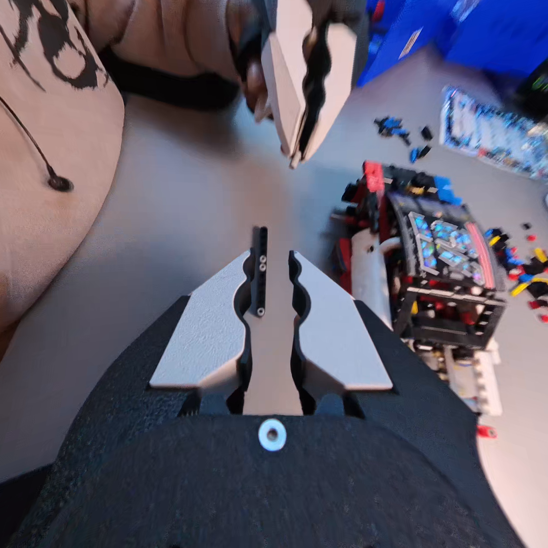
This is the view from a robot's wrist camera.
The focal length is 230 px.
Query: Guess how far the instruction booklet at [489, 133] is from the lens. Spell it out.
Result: three hundred sixty-four millimetres
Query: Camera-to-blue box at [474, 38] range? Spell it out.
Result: four hundred ten millimetres
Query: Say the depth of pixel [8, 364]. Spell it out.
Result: one hundred fifty-four millimetres
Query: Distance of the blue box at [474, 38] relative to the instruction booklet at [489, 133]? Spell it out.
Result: two hundred four millimetres
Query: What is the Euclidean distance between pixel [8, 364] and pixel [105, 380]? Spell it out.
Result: one hundred sixty-one millimetres
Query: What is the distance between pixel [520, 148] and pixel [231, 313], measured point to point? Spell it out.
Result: five hundred twenty-nine millimetres
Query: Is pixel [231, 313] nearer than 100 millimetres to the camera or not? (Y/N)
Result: Y
